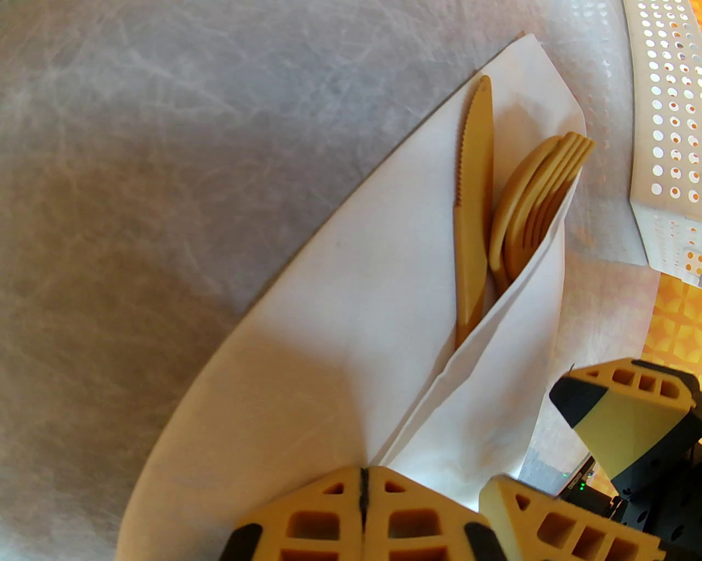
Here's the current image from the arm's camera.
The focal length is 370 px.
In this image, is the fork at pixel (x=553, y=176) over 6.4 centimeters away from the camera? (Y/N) Y
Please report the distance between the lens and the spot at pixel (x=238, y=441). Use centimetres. 6.7 centimeters
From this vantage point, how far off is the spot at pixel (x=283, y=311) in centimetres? 6.7 centimeters
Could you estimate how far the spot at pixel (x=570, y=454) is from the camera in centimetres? 27.5 centimeters
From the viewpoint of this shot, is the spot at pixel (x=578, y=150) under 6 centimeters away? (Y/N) N
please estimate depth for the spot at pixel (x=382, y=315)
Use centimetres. 8.0 centimeters
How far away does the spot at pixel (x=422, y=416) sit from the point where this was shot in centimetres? 9.5 centimeters
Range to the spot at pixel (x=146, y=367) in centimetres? 5.4 centimeters
